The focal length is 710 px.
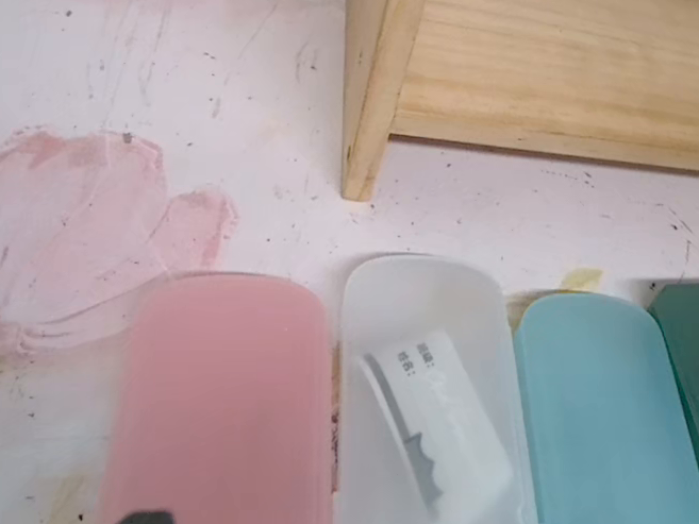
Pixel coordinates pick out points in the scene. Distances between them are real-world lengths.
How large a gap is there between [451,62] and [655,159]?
11.5cm

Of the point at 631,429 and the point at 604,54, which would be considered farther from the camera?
the point at 604,54

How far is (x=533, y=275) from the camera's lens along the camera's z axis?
1.190 feet

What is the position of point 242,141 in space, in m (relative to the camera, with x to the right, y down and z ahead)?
(-0.051, -0.059, 0.381)

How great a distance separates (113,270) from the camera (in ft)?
1.108

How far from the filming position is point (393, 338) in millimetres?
316

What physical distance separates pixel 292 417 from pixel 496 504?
3.33 inches

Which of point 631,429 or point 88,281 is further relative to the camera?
point 88,281

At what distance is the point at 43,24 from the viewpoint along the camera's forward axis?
40.1 cm

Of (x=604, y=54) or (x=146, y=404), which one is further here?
(x=604, y=54)

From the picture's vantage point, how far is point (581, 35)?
0.366 metres

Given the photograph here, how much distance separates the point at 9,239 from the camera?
33.8 centimetres

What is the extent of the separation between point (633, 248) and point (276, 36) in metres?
0.235

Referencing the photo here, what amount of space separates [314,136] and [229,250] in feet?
0.253

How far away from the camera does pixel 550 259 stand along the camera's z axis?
37.0 cm

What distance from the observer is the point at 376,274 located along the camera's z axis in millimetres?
331

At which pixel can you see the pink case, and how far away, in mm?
[226,427], 291 mm

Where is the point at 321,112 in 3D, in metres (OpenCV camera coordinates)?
(-0.013, -0.078, 0.398)
